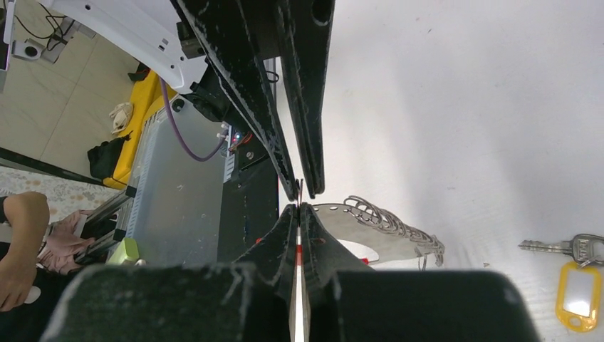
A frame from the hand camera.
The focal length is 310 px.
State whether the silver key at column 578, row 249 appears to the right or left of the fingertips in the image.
right

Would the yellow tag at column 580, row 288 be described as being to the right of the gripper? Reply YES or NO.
YES

